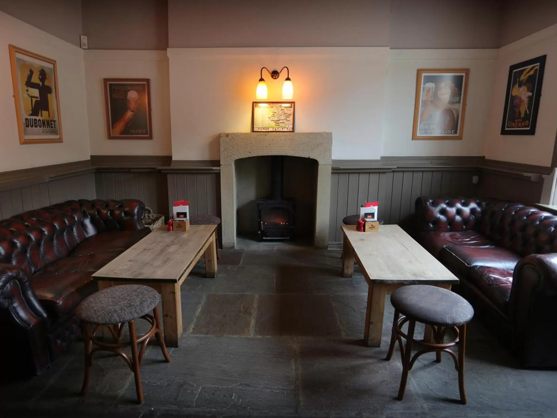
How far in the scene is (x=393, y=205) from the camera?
4925 millimetres

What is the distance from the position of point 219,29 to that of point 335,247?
3.23 metres

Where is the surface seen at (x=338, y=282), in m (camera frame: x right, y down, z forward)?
(0.64, 0.79, 3.67)

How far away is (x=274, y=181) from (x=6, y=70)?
319cm

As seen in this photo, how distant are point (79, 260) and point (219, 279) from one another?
4.45 feet

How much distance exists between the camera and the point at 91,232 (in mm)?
3777

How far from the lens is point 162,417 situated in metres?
1.93

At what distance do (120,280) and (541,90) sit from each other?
178 inches

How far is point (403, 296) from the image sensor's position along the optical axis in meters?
2.13

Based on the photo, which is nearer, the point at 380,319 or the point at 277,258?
the point at 380,319

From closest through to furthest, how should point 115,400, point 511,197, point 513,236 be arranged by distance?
point 115,400 < point 513,236 < point 511,197

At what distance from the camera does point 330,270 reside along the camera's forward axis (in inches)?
157

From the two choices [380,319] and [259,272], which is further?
[259,272]

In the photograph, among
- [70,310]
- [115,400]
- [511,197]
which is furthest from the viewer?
[511,197]

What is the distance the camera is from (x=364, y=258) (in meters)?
2.70

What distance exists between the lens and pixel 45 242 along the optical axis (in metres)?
3.10

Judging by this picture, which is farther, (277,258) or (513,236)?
(277,258)

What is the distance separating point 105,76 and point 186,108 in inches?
46.4

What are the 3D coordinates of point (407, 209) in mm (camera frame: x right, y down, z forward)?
(1853, 6, 4945)

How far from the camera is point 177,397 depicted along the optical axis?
207 centimetres

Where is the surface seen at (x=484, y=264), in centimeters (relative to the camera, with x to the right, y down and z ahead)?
(180, 48, 300)

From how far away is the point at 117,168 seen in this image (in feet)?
15.5

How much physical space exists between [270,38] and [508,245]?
3.62 m
